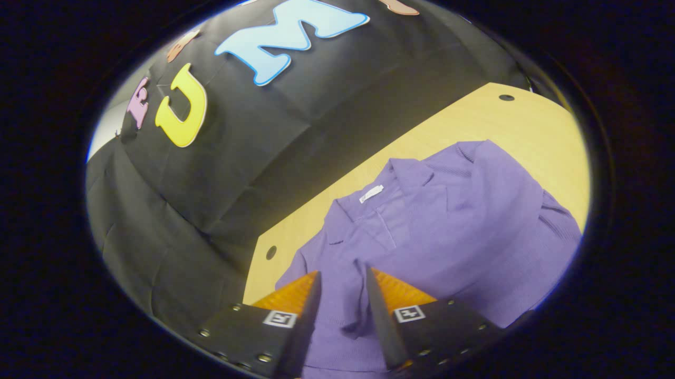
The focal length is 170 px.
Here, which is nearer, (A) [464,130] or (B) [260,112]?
(A) [464,130]

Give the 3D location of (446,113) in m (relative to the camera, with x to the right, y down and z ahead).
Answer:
(0.303, -0.255, 0.351)

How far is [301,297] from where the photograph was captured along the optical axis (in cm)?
9.5

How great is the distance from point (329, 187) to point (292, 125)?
0.767 feet

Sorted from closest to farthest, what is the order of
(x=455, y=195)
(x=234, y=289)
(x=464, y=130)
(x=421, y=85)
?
(x=455, y=195) < (x=464, y=130) < (x=421, y=85) < (x=234, y=289)

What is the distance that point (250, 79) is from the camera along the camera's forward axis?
301 mm

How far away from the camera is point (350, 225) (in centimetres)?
29.8

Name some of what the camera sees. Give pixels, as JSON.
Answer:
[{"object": "purple knit collared garment", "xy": [448, 231]}]

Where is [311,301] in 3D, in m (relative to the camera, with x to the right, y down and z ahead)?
(-0.018, 0.081, 0.091)

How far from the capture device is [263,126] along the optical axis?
1.290 feet

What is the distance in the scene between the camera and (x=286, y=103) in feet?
1.20

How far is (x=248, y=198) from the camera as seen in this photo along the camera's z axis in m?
0.53

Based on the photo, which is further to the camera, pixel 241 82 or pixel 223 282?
pixel 223 282

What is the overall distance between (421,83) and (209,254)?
1214mm

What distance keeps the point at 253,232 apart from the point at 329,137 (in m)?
0.52

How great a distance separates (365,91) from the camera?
35.9cm

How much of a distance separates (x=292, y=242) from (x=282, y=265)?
0.08 metres

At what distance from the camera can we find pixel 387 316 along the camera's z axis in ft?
0.22
